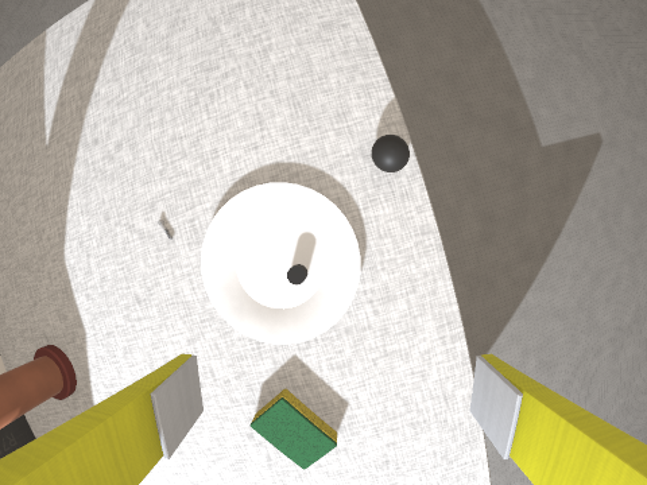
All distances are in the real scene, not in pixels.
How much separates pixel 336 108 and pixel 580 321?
1164mm

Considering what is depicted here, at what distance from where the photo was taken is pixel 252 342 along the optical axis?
0.412 m

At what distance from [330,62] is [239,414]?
464mm

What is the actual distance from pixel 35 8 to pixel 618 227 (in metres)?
2.787

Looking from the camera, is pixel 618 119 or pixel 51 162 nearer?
pixel 51 162

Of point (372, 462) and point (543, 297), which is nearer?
point (372, 462)

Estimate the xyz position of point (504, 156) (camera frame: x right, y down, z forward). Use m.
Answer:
(0.575, -0.273, 0.993)

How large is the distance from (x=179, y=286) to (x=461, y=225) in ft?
2.790

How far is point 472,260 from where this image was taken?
1010 millimetres

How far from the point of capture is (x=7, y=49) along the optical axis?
3.548 ft

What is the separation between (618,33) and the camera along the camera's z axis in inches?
36.82

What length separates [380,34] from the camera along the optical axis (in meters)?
0.999

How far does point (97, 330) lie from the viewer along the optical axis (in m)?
0.424

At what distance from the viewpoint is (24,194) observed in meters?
0.425

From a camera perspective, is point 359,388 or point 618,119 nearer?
point 359,388

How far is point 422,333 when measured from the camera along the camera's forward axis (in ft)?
1.314

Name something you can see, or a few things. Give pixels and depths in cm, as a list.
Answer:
- sponge [294,430]: 38.1 cm
- ball [390,152]: 35.4 cm
- cap [297,274]: 37.9 cm
- plate [264,255]: 40.3 cm

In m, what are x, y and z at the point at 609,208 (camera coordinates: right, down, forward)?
(1.038, -0.126, 0.974)
